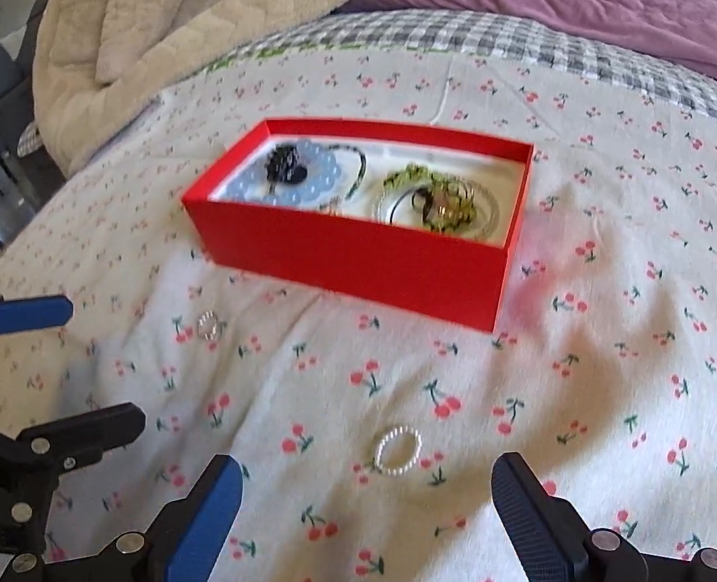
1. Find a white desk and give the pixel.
not in view
2. Give a pixel on a red box, and its distance along the optical axis in m.
(366, 265), 0.193 m
3. Locate the cherry-print bedspread and estimate the distance from the camera (m).
(663, 351), 0.152 m
